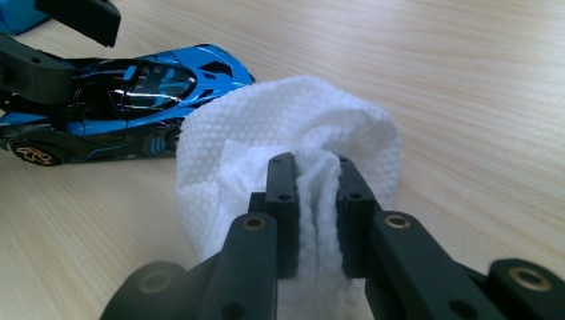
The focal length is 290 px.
<question>is the point at (x=457, y=232) further away than 10 inches from cam
(yes/no)</question>
<answer>No</answer>
<question>Checking: how far is the point at (x=385, y=44) from my camera right now? I need it in inches. Tell me briefly.</question>
<answer>Somewhere near 7.4 inches.</answer>
<question>Estimate how far from the lens the point at (x=261, y=51) is. I need it in inches. Answer in a sentence.</question>
<answer>The point at (x=261, y=51) sits about 7.9 inches away.</answer>
<question>Which is nearer to the camera, would you say: the point at (x=175, y=120) or the point at (x=325, y=212)? Answer in a sentence.</question>
<answer>The point at (x=325, y=212) is closer.</answer>
<question>At what distance from the camera does the point at (x=153, y=136) appear? I need it in inches. Tell me briefly.</question>
<answer>Approximately 5.7 inches.</answer>
<question>What is the distance between the camera and the point at (x=139, y=216)? I need it in inches. Tell me briefly.</question>
<answer>Somewhere near 5.4 inches.</answer>
<question>Say how far the point at (x=175, y=120) is from the point at (x=261, y=51). I need it in inches. Answer in a sentence.</question>
<answer>That's roughly 3.6 inches.</answer>
<question>If you stretched a string from the point at (x=153, y=136) straight to the point at (x=457, y=232), how long would it be? I need it in inches. Tell me briefly.</question>
<answer>approx 5.6 inches</answer>
